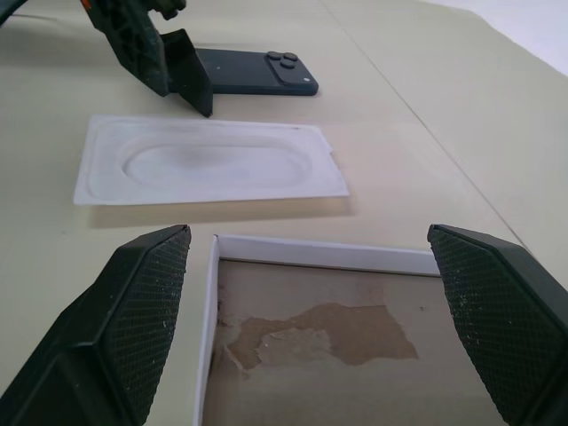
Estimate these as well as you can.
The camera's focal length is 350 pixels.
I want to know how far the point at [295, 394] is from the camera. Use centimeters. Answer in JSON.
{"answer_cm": 16.4}

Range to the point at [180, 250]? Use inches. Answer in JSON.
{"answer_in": 3.7}

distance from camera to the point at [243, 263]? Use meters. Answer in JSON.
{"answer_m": 0.206}

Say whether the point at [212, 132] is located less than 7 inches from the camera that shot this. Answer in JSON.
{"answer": false}

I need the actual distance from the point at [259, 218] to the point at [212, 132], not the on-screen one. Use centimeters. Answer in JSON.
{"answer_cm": 9.8}

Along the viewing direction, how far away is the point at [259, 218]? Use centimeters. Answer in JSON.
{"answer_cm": 23.3}

